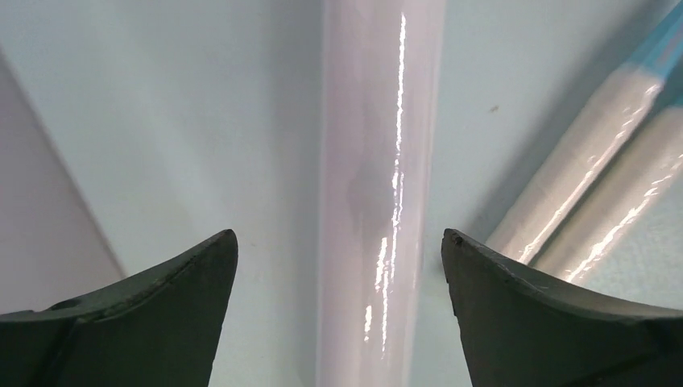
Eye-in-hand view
i need the depth for the spot at pixel (30, 102)

about 286 millimetres

i need the depth for the spot at pixel (150, 325)

about 82 millimetres

i need the depth for the spot at pixel (39, 122)

about 289 millimetres

